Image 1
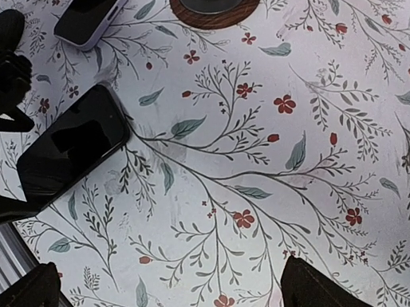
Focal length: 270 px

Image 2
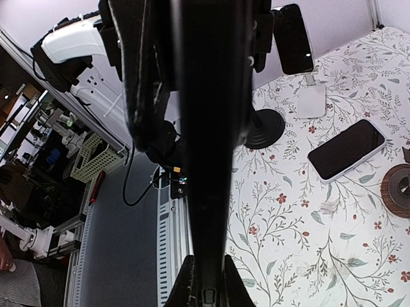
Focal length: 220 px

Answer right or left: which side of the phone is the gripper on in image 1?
right
